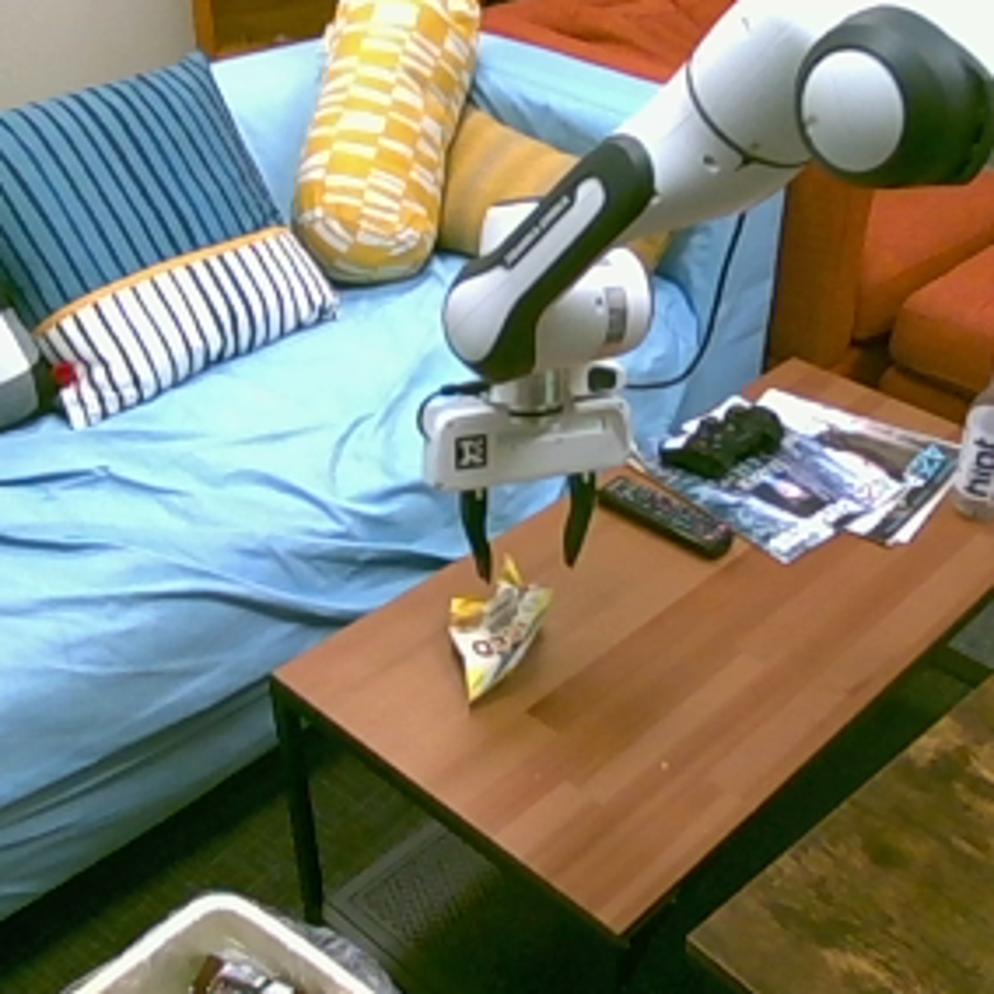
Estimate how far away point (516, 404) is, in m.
1.22
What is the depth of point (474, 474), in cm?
124.6
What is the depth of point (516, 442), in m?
1.25
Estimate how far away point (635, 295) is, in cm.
112.9
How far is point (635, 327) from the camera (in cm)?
113.8
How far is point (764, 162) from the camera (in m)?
0.93
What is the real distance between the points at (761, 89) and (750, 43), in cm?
2.9
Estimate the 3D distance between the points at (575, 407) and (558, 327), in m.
0.18
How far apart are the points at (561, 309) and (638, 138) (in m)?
0.17
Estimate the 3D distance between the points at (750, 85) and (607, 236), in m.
0.15
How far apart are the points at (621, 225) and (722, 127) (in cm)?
9.8
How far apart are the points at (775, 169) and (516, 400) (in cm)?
35.8
